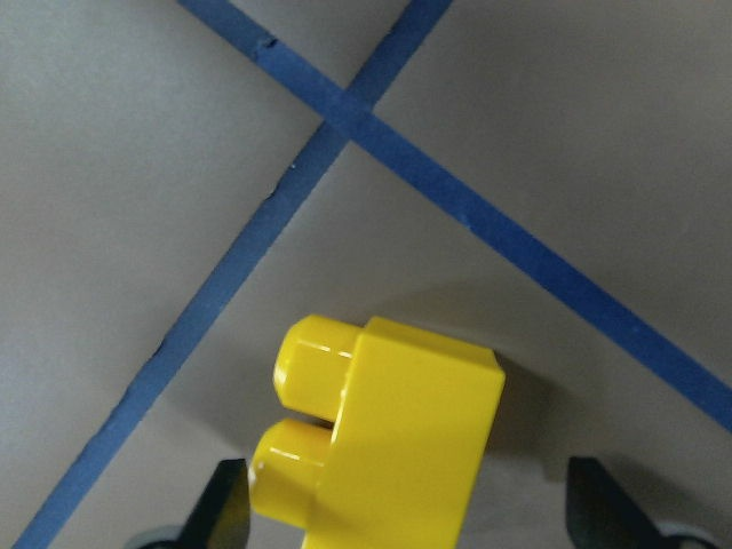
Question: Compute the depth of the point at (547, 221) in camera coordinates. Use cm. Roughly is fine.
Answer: 16

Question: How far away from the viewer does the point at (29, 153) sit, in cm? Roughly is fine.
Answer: 17

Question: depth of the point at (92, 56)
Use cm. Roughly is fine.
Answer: 17

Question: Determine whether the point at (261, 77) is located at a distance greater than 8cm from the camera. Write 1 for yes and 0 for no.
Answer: 1

